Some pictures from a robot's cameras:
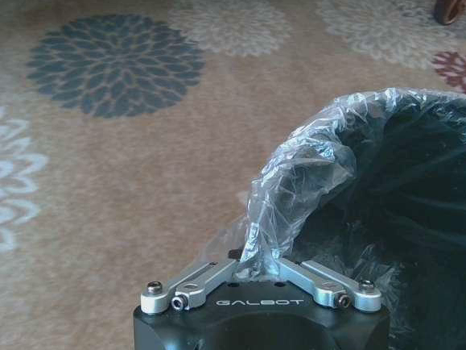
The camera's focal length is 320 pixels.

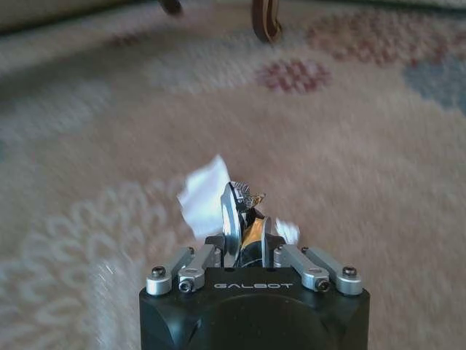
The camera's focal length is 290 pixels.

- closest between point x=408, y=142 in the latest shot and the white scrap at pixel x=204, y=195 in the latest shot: The white scrap at pixel x=204, y=195 in the latest shot
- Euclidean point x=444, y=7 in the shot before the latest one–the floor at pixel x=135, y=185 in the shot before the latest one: 43.1 inches
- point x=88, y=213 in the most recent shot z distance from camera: 18.8 inches
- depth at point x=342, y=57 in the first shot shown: 33.3 inches
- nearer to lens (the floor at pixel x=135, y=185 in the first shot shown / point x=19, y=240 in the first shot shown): Point x=19, y=240 in the first shot shown
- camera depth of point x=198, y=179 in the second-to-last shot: 21.9 inches
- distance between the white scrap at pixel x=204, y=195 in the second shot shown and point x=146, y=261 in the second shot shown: 4.8 inches
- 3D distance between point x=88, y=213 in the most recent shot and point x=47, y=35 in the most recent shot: 53.3 inches
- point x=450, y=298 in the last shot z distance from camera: 12.6 inches
